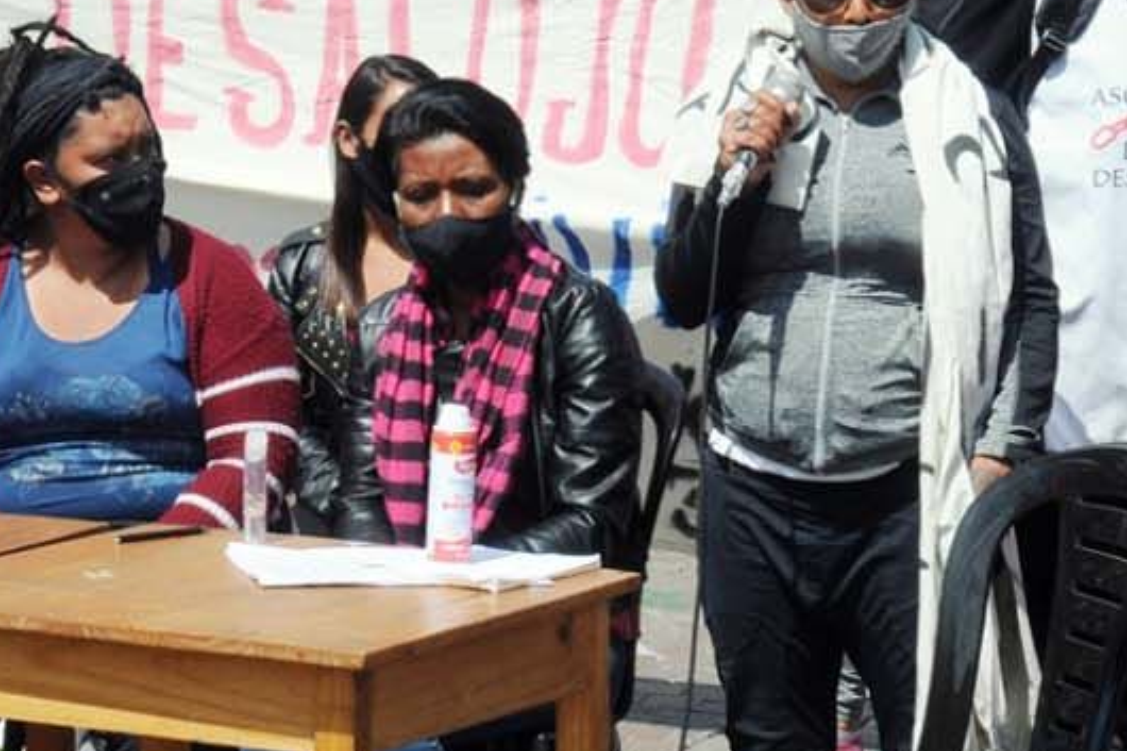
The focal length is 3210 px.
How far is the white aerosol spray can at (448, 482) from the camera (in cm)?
437.1
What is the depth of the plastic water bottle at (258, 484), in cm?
464.5
